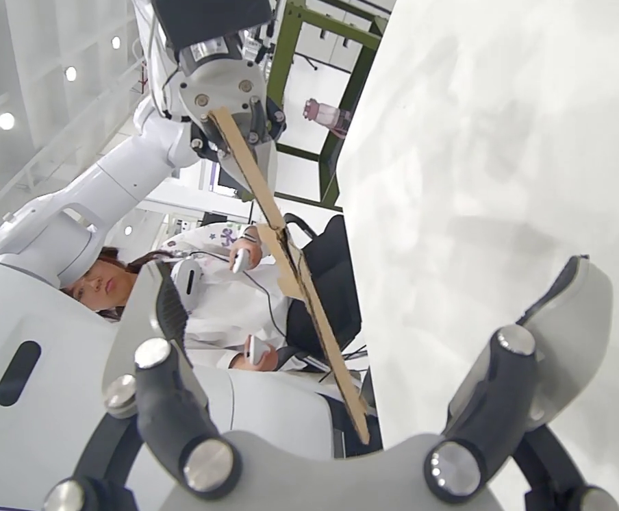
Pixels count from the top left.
What's the camera's distance to pixel (544,48) in inches?
Looks like 8 inches.
Which is closer to where the photo was taken from, pixel (52,9) or pixel (79,255)?
Pixel (79,255) is closer.
Pixel (426,396) — depth in inches?
Roughly 13 inches from the viewpoint.
How far away from the viewer does pixel (409,252) sit in inches?
15 inches.
what is distance of pixel (570,209) to the camera
(Unit: inches)
It's roughly 7 inches from the lens.
What's the depth of pixel (498,274) in this frame in inches?
Approximately 10 inches.
